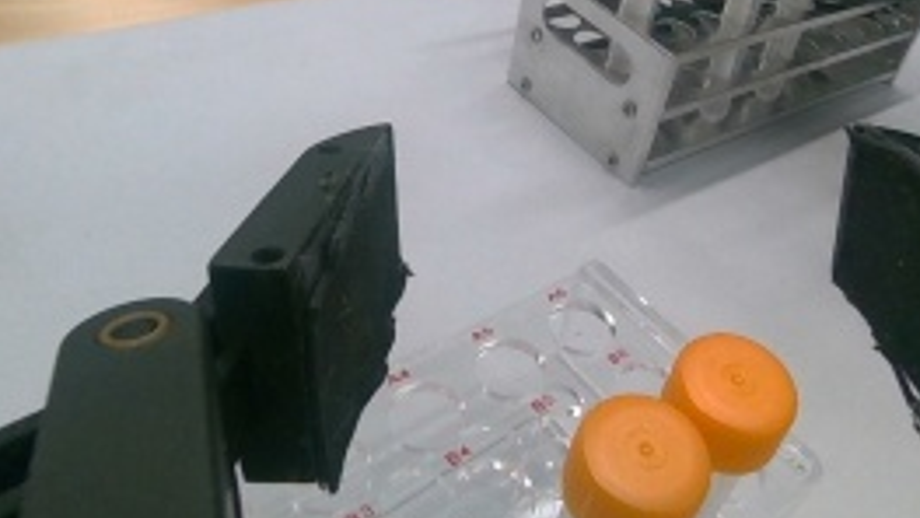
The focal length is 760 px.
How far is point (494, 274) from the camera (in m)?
0.305
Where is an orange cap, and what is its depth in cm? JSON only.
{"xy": [729, 386], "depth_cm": 12.3}
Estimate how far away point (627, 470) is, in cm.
10.8
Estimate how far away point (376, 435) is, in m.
0.165
